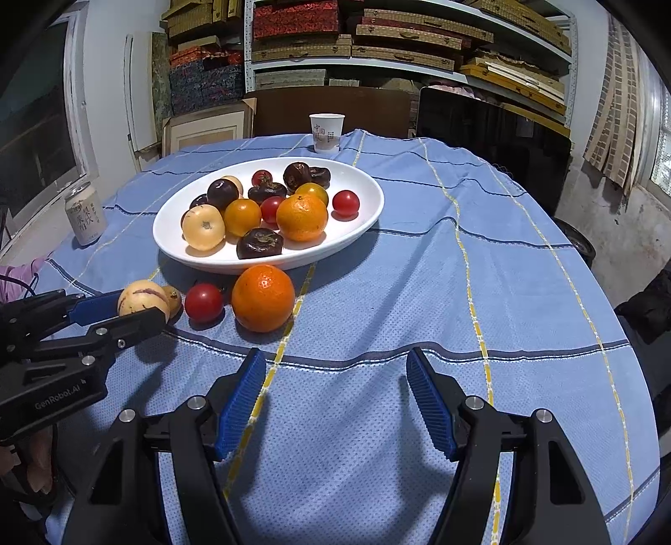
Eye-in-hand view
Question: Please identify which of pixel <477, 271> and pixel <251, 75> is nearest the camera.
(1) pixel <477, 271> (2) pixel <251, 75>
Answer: (1) pixel <477, 271>

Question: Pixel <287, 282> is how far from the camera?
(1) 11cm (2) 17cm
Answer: (2) 17cm

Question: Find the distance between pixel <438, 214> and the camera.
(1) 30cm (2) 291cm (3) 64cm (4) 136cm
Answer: (1) 30cm

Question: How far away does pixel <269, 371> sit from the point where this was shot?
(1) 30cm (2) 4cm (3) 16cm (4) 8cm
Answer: (3) 16cm

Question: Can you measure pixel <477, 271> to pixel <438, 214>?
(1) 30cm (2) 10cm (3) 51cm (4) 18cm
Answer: (2) 10cm

